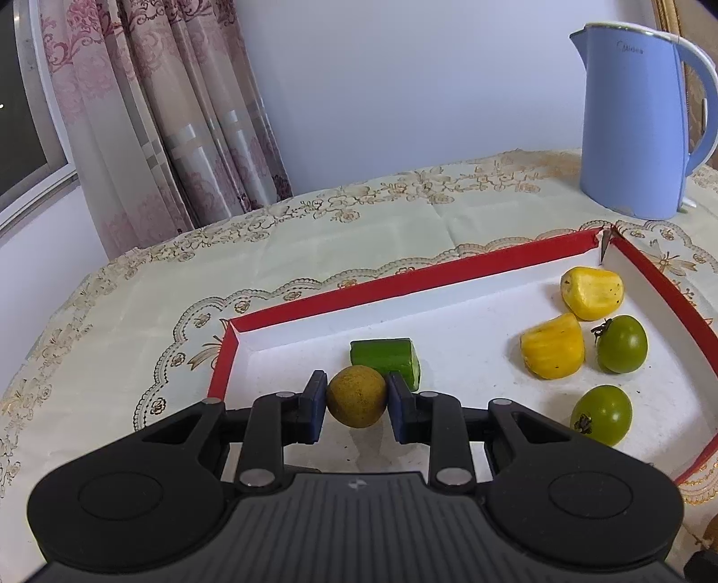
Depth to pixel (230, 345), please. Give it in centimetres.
about 23.1 cm
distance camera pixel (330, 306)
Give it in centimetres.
about 24.2 cm
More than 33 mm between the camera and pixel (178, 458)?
yes
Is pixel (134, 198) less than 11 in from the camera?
no
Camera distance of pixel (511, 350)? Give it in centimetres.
about 19.9 cm
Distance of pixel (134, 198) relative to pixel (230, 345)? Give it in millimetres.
about 665 mm
